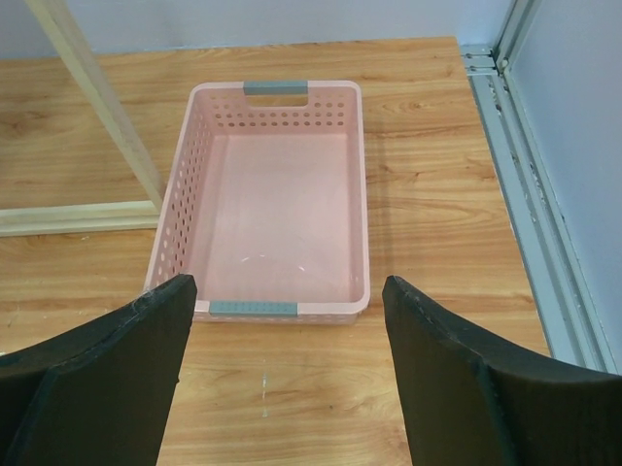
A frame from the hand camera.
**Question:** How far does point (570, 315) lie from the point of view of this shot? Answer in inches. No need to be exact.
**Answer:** 18 in

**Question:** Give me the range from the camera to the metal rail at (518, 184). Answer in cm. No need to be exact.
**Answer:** 55 cm

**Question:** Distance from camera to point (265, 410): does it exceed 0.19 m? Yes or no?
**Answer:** Yes

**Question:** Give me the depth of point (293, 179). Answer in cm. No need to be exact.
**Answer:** 54 cm

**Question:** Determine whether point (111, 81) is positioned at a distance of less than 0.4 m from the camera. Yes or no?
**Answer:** No

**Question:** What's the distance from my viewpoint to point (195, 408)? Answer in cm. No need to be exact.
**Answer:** 41 cm

